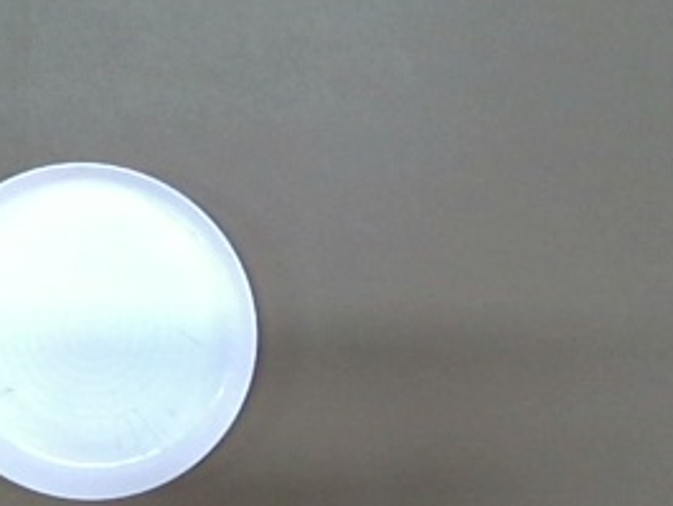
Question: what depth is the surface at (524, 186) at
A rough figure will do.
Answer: Roughly 55 cm from the viewpoint.

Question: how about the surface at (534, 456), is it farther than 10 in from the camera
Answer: yep

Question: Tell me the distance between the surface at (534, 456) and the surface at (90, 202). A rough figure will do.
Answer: Around 29 cm, point to point.

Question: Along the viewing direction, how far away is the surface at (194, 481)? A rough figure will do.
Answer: Roughly 55 cm from the viewpoint.

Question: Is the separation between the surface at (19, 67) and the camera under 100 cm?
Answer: yep

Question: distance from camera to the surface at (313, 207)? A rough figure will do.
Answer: I'd say 54 cm.

